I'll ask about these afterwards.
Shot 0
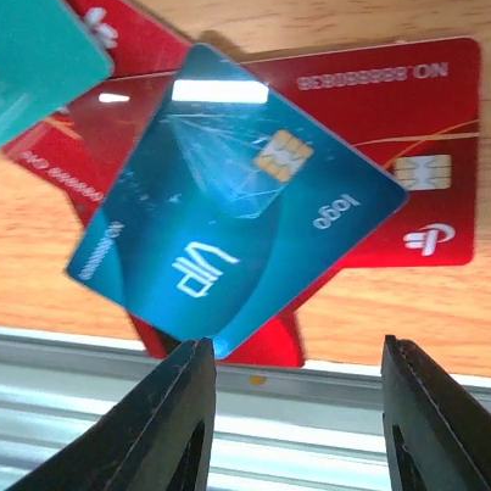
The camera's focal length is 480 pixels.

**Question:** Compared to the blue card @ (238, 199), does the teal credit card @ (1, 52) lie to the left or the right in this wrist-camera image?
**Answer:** Left.

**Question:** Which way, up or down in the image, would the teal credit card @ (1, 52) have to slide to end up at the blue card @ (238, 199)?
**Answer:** Down.

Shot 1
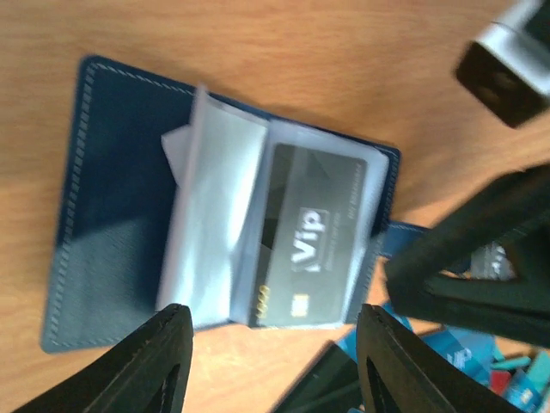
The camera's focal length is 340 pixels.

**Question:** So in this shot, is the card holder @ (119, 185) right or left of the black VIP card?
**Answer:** Left.

